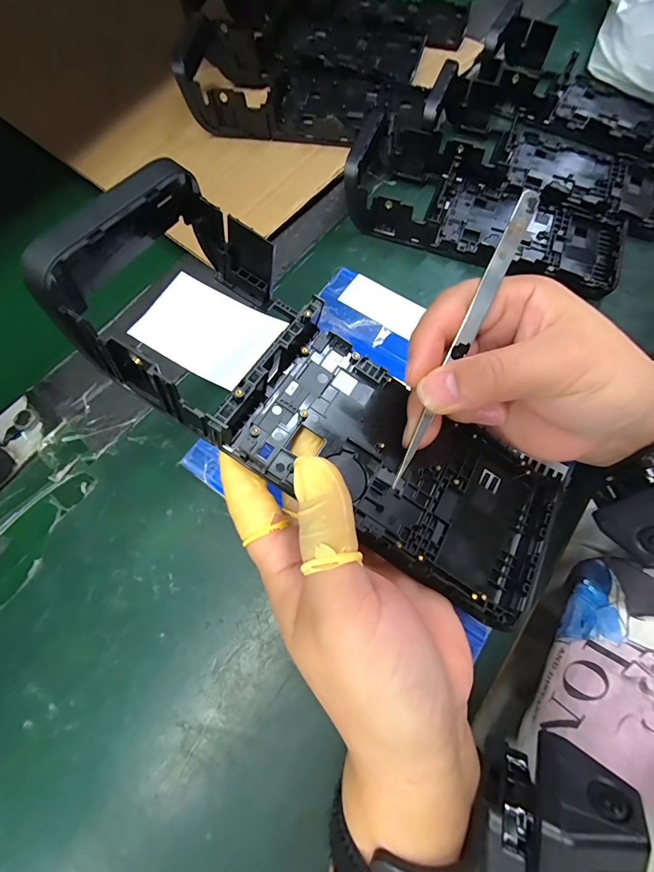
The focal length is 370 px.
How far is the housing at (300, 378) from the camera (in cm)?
15.8
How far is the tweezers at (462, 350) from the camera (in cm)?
15.6
